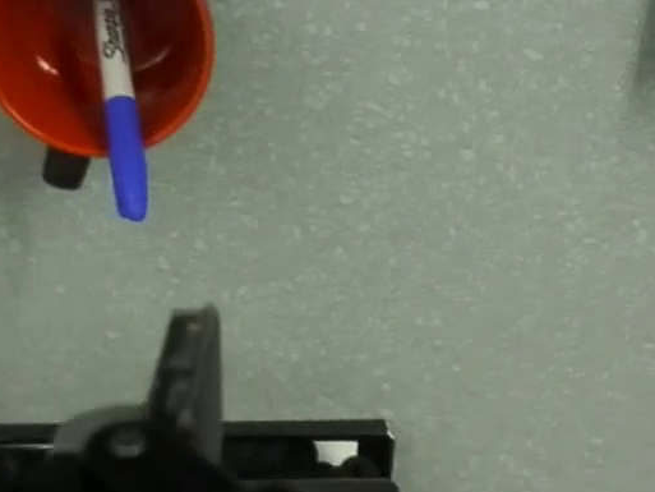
Of point (229, 260) and point (189, 389), the more distant from the viewpoint is point (229, 260).
The distance from the camera to point (456, 417) comes out to 53.6cm.
Point (317, 306) has a depth from the camera of 49.8cm.
In the real scene, point (524, 473) and point (229, 49) are separated by 30.2cm, point to point.
In the real scene, point (456, 417) and point (409, 23) are separated by 22.6cm, point to point.
From the viewpoint of this photo, point (409, 23) is 43.9cm away.
Comparing point (524, 473) and point (229, 49), the more distant object is point (524, 473).
